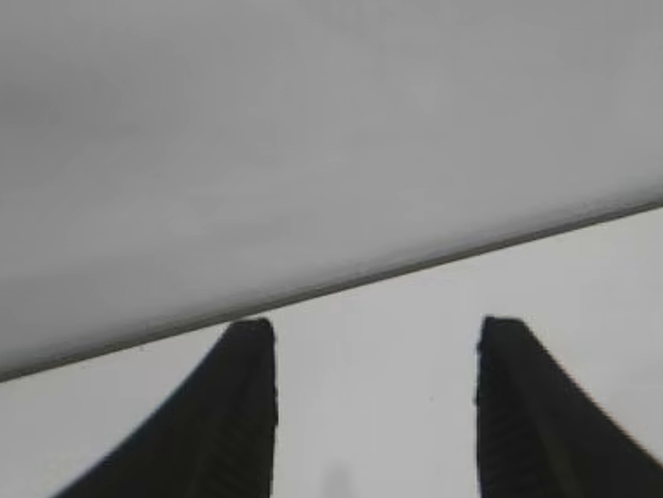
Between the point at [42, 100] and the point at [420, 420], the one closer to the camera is the point at [42, 100].
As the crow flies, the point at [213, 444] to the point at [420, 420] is 22 cm.
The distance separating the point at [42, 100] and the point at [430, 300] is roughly 16 cm.
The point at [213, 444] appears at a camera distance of 9 cm.
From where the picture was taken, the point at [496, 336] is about 11 cm away.
